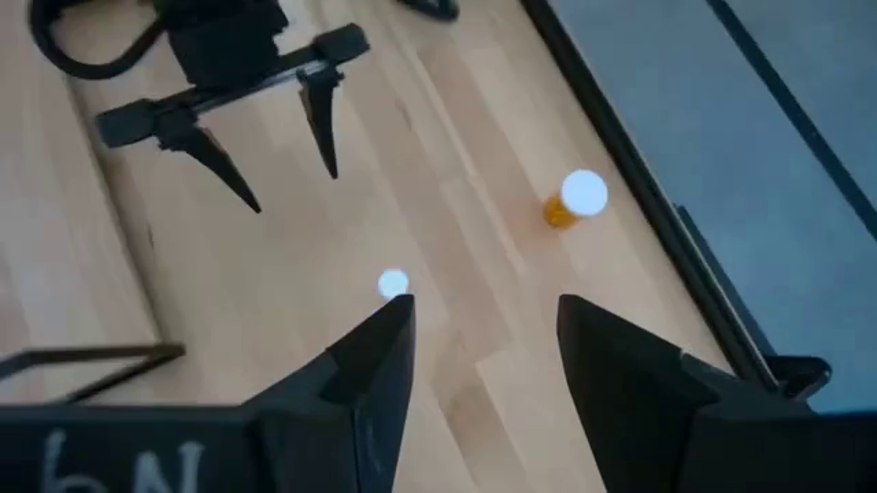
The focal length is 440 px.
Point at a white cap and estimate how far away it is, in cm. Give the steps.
Position in the image: (583, 189)
Edge pixels: (561, 193), (607, 193)
Apparent size = 607 - 561 = 46 px
Physical size: about 4.5 cm
Distance = focal length * physical size / apparent size = 440 * 4.5 / 46 = 43.0 cm
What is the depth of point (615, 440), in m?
0.08
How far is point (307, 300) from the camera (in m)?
0.43
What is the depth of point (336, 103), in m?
0.49
